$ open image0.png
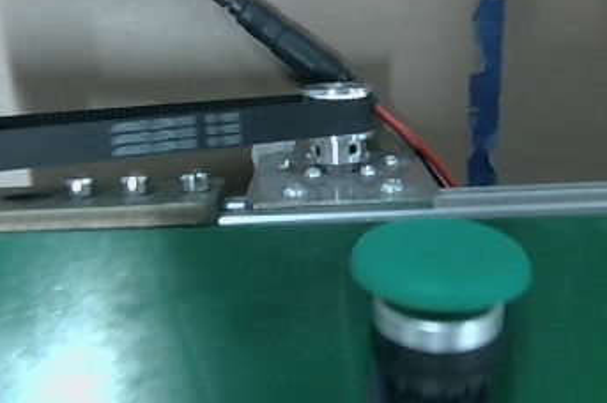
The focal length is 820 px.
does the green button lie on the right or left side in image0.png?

right

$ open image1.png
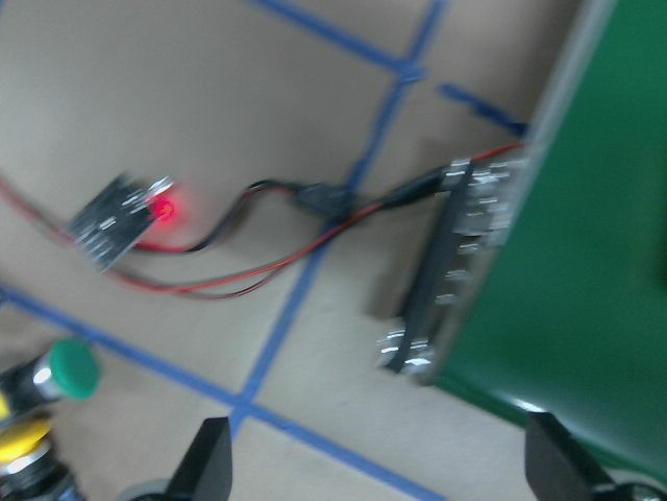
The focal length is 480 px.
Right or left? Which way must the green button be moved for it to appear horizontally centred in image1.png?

right

